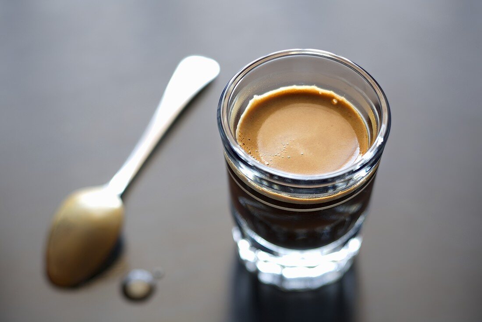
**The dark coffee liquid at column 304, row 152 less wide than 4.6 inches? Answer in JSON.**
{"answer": true}

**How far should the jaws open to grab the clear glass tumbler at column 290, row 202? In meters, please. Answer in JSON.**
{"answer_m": 0.051}

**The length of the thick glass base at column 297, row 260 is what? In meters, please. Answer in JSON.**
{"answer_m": 0.043}

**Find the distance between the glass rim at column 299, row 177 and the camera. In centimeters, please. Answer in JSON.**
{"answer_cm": 28.1}

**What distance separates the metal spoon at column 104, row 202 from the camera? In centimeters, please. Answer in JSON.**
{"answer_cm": 35.2}

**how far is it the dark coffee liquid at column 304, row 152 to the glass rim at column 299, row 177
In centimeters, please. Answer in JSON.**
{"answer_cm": 2.8}

